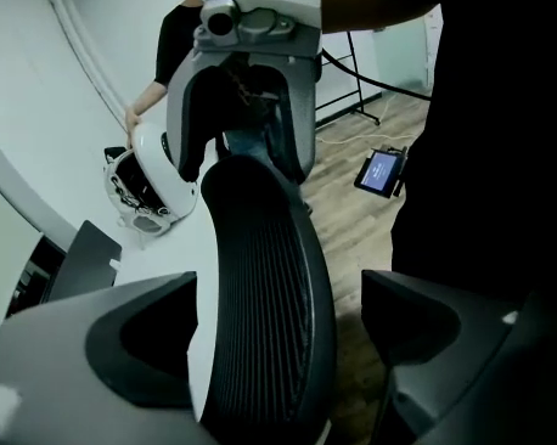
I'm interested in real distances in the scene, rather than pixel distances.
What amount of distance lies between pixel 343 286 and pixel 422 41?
123.68 inches

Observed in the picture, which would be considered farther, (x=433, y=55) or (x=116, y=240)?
(x=433, y=55)

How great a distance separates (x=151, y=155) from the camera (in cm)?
54.9

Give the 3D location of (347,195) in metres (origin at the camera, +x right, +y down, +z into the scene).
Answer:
(0.590, -0.223, 1.505)

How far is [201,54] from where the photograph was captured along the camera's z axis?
11.1cm

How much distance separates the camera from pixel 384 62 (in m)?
1.61

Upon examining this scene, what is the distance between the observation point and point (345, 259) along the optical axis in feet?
4.24

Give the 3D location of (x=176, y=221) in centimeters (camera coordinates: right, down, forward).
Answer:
(-46.2, 1.0, 78.8)

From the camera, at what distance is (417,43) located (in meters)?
1.32

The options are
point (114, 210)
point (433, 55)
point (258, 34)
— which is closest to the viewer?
point (258, 34)

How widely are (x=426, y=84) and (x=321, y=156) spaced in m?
2.14

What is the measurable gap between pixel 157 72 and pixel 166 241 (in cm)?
79.6

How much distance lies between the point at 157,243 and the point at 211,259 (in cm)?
34.3

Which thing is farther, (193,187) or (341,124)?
(341,124)

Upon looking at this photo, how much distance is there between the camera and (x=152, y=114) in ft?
4.51

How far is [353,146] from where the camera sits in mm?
1724

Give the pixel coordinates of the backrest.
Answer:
(259, 315)

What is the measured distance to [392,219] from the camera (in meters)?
1.25

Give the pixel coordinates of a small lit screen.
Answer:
(383,169)
